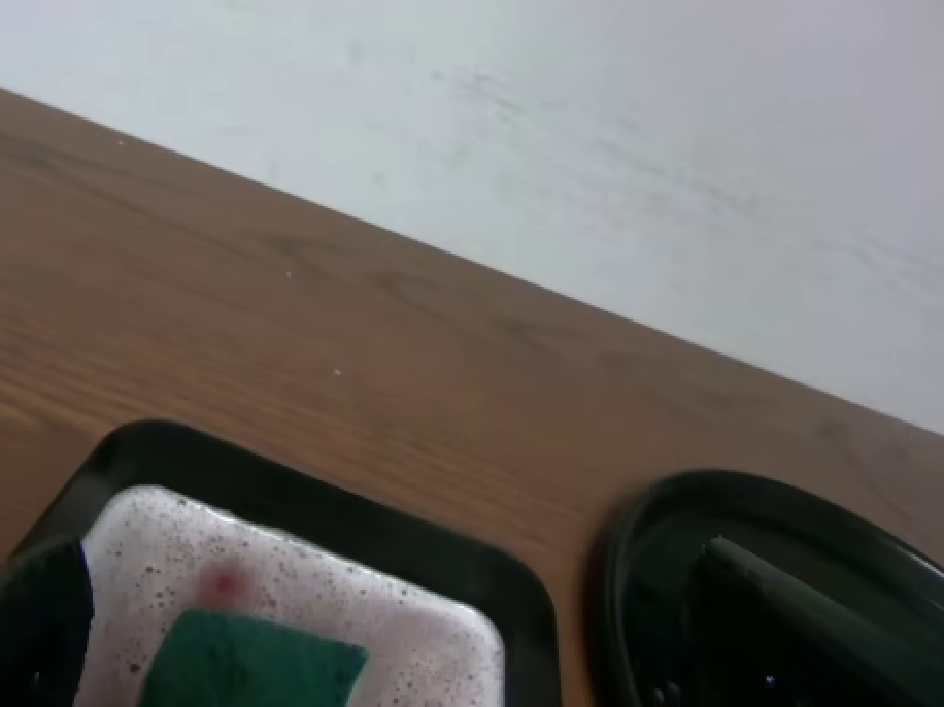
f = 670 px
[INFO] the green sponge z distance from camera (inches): 8.2
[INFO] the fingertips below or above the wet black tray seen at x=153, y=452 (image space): below
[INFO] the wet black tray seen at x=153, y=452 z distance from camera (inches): 10.3
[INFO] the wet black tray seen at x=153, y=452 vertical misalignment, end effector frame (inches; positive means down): +3.3
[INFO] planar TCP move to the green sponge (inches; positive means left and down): +1.9, +4.4
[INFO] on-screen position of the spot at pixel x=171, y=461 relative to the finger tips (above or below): above
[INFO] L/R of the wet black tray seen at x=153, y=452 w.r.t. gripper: left
